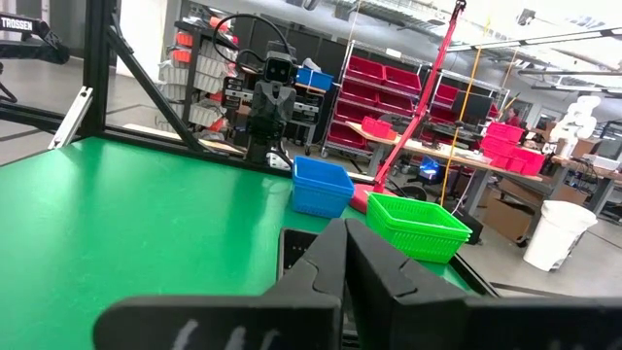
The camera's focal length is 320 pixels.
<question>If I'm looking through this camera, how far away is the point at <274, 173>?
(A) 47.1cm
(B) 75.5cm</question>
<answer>B</answer>
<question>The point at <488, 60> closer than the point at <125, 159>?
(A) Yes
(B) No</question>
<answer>B</answer>
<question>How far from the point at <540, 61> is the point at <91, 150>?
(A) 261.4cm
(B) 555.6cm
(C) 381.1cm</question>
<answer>B</answer>
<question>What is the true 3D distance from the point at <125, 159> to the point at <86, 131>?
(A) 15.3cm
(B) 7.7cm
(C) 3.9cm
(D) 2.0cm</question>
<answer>A</answer>
